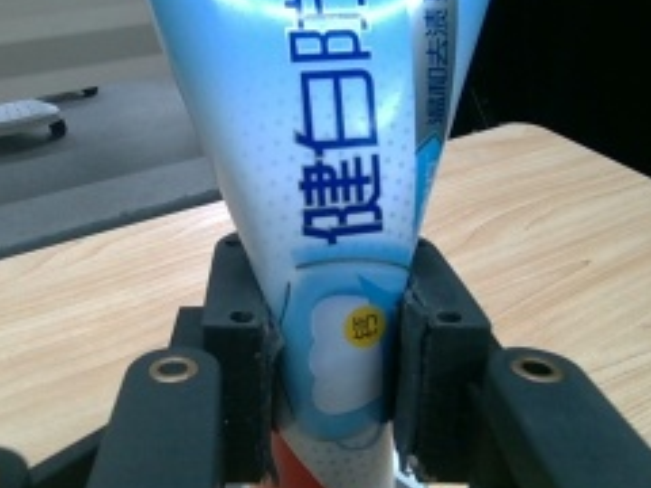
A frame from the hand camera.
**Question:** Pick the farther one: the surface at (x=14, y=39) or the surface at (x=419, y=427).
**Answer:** The surface at (x=14, y=39) lies farther out.

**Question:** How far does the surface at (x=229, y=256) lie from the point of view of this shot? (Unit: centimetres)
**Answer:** Close to 9.9 cm.

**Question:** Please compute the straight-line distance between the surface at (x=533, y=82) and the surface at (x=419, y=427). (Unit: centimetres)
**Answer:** About 142.4 cm, straight-line.

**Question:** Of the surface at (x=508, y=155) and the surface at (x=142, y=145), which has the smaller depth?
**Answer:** The surface at (x=508, y=155) is the nearer one.

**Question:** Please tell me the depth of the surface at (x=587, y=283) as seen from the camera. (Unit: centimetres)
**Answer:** 38.9 cm.

